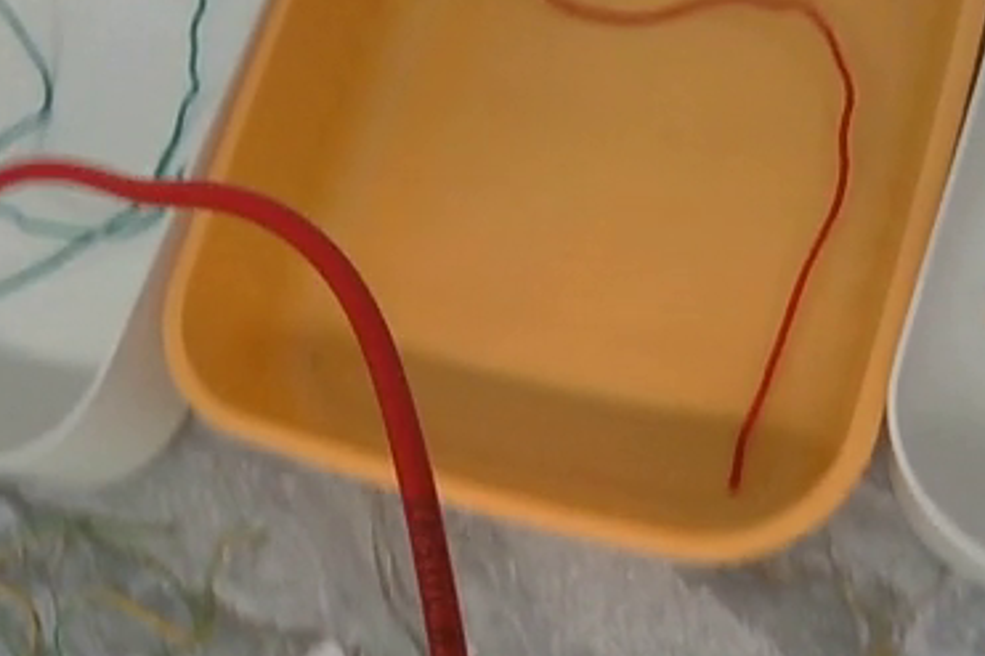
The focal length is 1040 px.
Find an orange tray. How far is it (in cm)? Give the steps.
Location: (580, 208)
Edges: (267, 19), (942, 188)
Size in the image = √((942 − 267)² + (188 − 19)²) = 696 px
Actual size ≈ 25.0 cm
Distance from the camera = focal length × actual size / size in the image = 1040 × 25.0 / 696 = 37.4 cm
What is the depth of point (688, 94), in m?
0.413
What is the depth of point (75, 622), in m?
0.435
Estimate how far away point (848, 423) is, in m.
0.306
